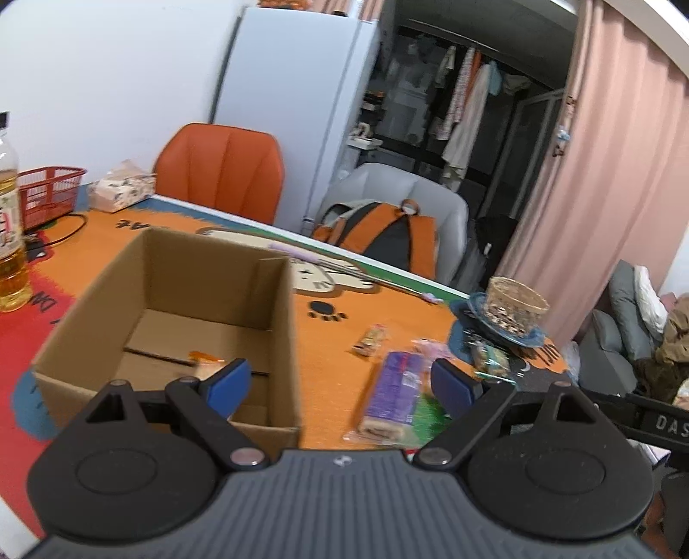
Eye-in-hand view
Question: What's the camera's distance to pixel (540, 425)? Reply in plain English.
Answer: The camera is 6.3 centimetres from pixel (540, 425).

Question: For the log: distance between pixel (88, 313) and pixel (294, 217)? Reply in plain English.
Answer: I get 109.1 centimetres.

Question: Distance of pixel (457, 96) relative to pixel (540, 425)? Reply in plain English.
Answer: 262.1 centimetres or so.

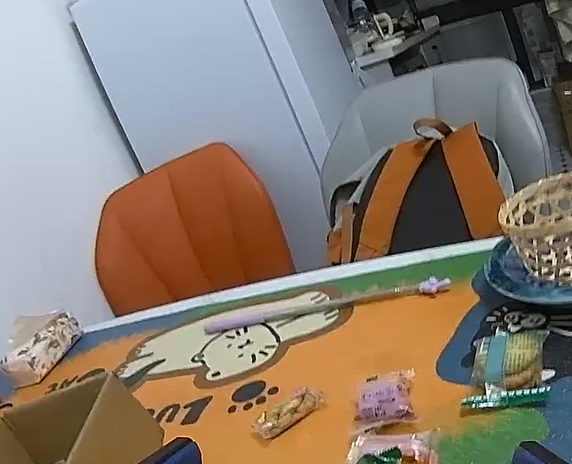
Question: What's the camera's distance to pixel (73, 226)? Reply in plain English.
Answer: The camera is 124.1 centimetres from pixel (73, 226).

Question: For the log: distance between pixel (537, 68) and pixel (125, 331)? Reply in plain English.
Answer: I get 293.1 centimetres.

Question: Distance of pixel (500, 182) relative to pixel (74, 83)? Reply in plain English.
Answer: 109.8 centimetres or so.

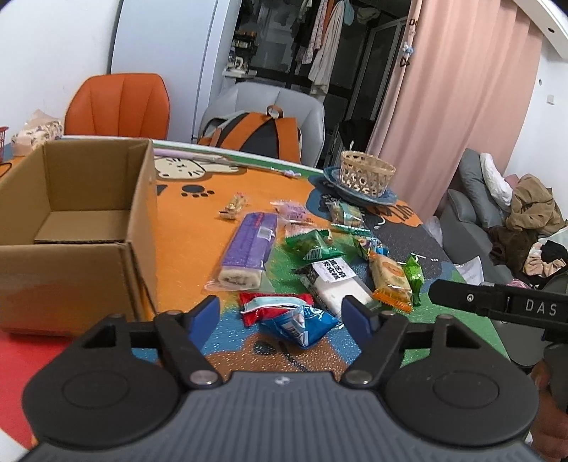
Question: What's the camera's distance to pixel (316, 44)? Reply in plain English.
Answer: The camera is 195.2 centimetres from pixel (316, 44).

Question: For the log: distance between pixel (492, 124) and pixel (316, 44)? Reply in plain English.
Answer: I get 171.5 centimetres.

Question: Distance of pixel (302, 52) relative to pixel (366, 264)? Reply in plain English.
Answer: 254.2 centimetres or so.

